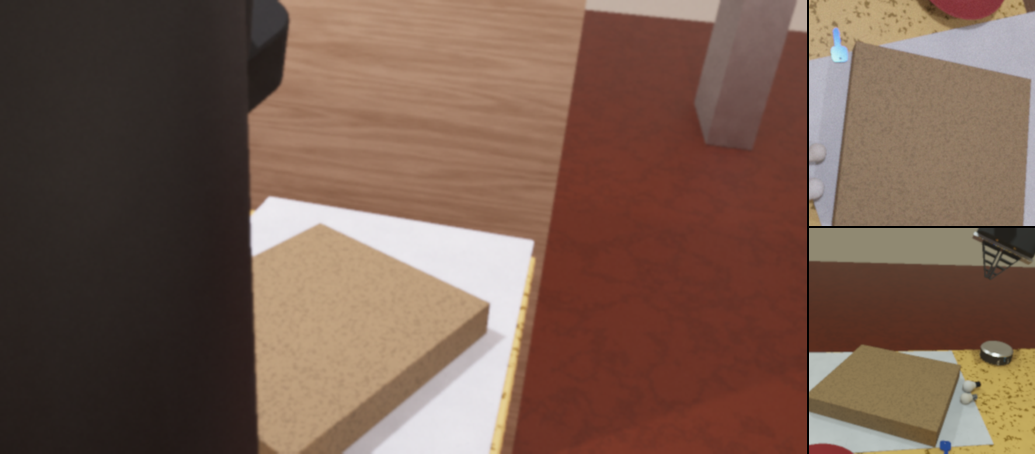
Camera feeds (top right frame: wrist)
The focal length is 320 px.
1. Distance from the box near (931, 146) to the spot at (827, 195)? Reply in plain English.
143 millimetres
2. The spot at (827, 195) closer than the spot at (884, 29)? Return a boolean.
true
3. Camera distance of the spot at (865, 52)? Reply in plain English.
Its depth is about 390 millimetres.
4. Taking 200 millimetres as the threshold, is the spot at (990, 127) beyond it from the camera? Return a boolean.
true
